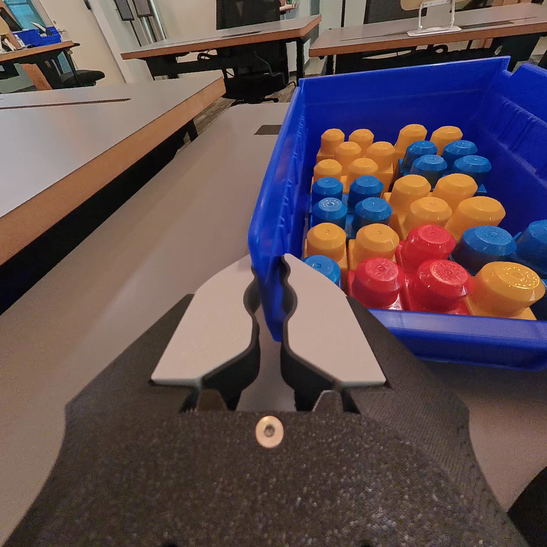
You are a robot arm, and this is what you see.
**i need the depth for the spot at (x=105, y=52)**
367.2 cm

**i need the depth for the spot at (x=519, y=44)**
109.5 cm

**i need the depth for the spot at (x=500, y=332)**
10.3 cm

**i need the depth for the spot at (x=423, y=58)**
125.5 cm

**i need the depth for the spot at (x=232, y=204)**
30.3 cm

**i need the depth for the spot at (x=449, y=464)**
4.8 cm

